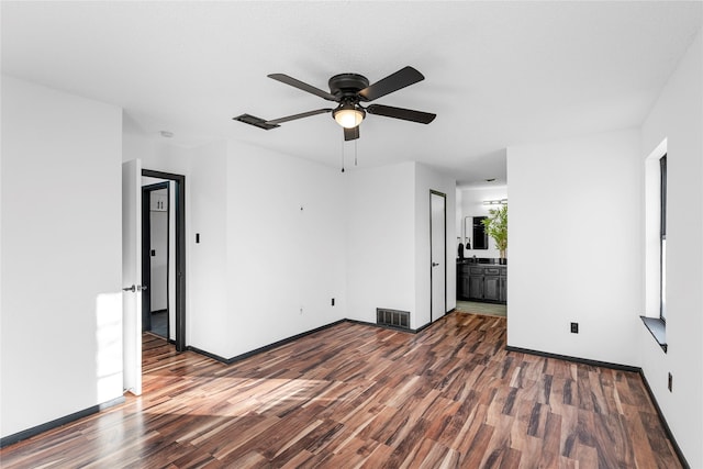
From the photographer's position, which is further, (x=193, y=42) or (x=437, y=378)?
(x=437, y=378)

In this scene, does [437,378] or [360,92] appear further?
[437,378]

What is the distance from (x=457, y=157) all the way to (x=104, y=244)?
415 cm

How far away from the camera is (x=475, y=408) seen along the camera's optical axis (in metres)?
2.85

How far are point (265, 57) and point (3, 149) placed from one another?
6.30ft

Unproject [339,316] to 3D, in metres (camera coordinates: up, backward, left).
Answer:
(-1.34, -5.65, 0.19)

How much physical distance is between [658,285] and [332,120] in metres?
3.47

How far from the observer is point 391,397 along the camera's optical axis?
3053 millimetres

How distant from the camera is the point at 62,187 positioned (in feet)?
8.63

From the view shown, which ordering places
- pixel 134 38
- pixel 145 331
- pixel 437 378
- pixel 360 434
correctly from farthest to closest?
pixel 145 331 > pixel 437 378 > pixel 360 434 > pixel 134 38

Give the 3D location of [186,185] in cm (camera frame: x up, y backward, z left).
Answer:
(61, -430, 204)

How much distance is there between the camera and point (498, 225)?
731 centimetres

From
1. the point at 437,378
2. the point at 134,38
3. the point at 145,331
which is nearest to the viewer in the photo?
the point at 134,38

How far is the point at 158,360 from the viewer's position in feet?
13.0

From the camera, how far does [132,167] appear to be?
10.4 feet

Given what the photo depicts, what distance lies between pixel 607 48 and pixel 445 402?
2767mm

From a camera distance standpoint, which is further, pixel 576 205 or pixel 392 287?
pixel 392 287

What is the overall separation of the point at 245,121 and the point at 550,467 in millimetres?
3530

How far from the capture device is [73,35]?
1927mm

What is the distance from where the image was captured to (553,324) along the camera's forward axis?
4020mm

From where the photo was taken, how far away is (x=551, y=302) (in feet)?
13.2

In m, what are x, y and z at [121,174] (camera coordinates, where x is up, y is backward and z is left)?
(0.52, -3.01, 1.99)

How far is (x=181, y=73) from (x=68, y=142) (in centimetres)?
114
